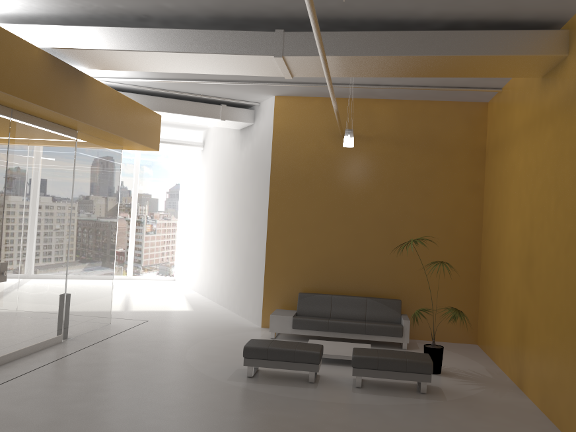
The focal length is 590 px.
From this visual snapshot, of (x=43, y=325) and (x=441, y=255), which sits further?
(x=441, y=255)

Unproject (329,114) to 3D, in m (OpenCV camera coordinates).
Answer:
(0.80, -1.96, 11.24)

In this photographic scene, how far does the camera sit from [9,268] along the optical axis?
7.66 m

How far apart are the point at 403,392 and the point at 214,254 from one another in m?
8.15

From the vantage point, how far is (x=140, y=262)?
1836 centimetres

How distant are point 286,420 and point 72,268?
4.84 m

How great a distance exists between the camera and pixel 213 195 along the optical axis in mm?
15104

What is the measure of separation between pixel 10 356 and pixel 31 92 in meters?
3.47

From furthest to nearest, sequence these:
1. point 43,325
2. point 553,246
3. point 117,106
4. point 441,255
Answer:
1. point 441,255
2. point 117,106
3. point 43,325
4. point 553,246

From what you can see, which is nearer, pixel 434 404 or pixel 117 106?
pixel 434 404

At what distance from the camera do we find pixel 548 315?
22.3ft

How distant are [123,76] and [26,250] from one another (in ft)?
12.9

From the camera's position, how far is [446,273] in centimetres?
1090

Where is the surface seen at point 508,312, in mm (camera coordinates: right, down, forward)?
(3247, 1421, 8611)

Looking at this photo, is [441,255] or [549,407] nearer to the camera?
[549,407]

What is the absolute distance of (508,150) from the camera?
9081 millimetres

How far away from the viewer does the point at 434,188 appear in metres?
11.0

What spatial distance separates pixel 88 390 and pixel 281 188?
18.5 feet

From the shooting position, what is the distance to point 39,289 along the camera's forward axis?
840 cm

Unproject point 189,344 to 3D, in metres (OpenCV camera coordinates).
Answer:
(-1.57, 2.06, 9.46)

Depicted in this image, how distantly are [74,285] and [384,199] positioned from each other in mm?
5667

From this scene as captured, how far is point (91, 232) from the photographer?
32.3 feet

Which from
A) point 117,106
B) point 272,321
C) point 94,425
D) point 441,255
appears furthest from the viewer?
point 441,255
